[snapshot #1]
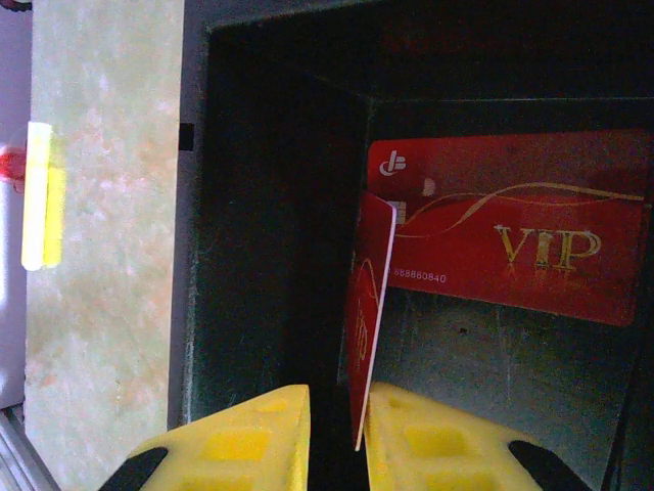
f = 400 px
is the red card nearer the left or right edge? right
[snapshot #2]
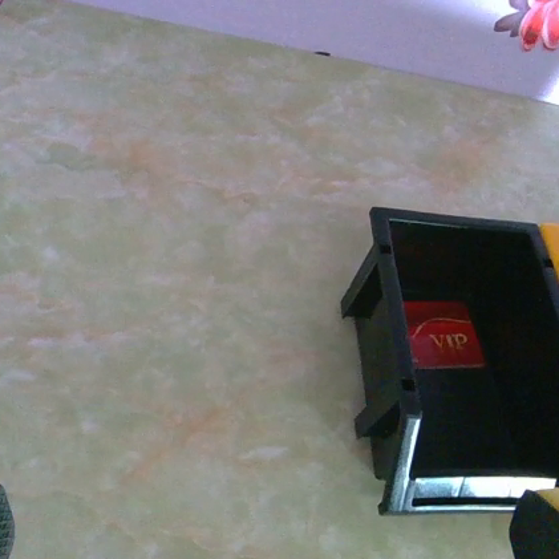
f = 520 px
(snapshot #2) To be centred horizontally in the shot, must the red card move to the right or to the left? left
